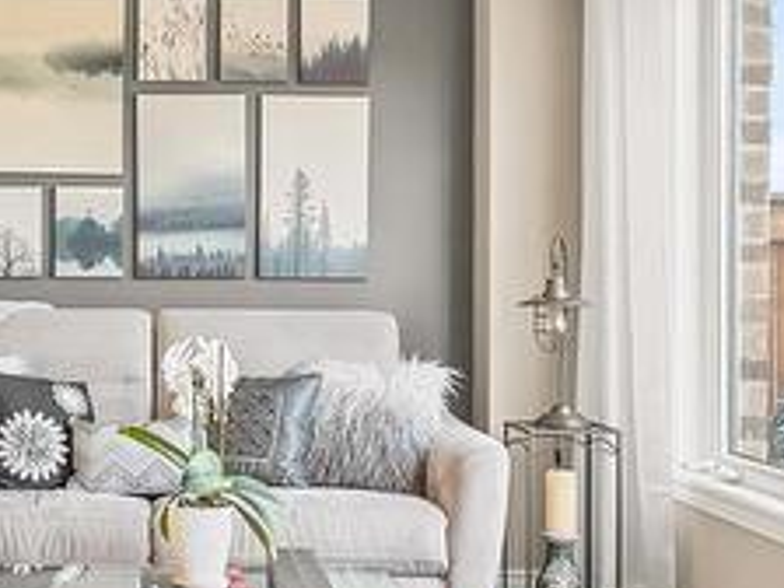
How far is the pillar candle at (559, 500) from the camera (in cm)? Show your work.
Opposite edges: (562, 468), (561, 542)
Physical size ≈ 23.0 cm
Size in pixels = √((562 - 561)² + (542 - 468)²) = 74 px
Focal length ≈ 1510 px
Distance = focal length × physical size / size in pixels = 1510 × 23.0 / 74 = 469.3 cm
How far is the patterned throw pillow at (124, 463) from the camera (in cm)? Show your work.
Opposite edges: (76, 461), (188, 457)
Physical size ≈ 33.9 cm
Size in pixels = √((188 - 76)² + (461 - 457)²) = 112 px
Distance = focal length × physical size / size in pixels = 1510 × 33.9 / 112 = 457.0 cm
